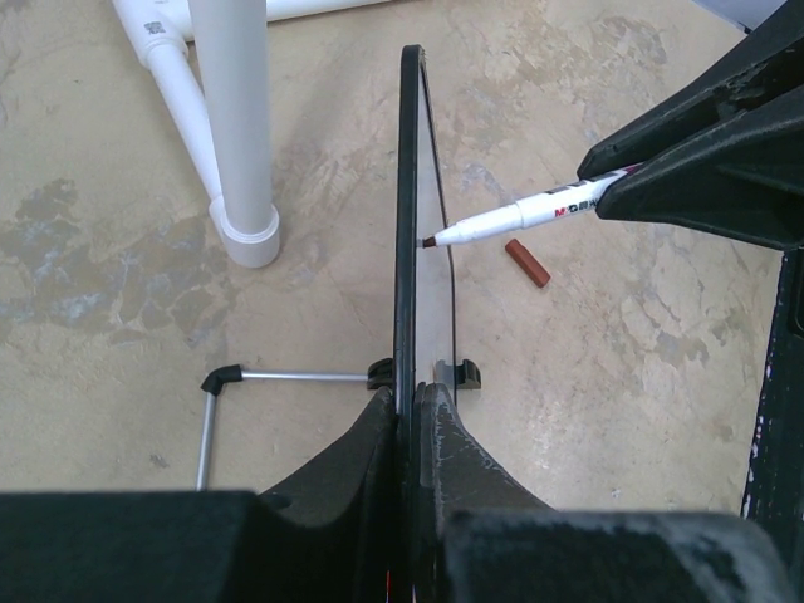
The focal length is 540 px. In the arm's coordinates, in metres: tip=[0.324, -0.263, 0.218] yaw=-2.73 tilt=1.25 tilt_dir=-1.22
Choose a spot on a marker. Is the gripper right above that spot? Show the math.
Marker: at (574, 197)
Going straight down, the gripper lands at: (361, 470)
Gap right in the picture ≈ 0.049 m
Gap up in the picture ≈ 0.065 m
Picture right, in the arm's axes = (cos(yaw), sin(yaw)) = (cos(-2.73), sin(-2.73)) = (-0.916, -0.400)
Picture up, in the arm's axes = (-sin(yaw), cos(yaw)) = (0.400, -0.916)
Move = gap right × picture right + gap up × picture up = 0.049 × (-0.916, -0.400) + 0.065 × (0.400, -0.916) = (-0.019, -0.079) m
Goal = tip + move = (0.324, -0.263) + (-0.019, -0.079) = (0.305, -0.342) m
Distance to move = √((-0.019)² + (-0.079)²) = 0.081 m
Lined up (within 0.02 m)? 0.081 ≥ 0.02, so no
